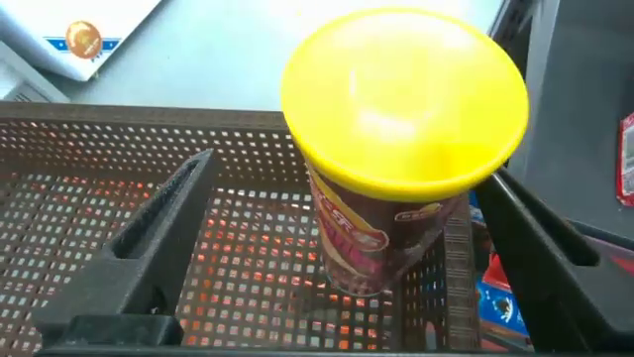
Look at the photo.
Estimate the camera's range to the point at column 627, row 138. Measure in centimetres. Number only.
16.1
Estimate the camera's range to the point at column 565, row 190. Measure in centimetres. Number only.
16.9
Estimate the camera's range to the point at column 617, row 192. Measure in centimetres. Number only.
16.2
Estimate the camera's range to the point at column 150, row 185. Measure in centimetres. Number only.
33.0
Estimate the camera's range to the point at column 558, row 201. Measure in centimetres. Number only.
16.6
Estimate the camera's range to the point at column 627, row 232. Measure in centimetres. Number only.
14.9
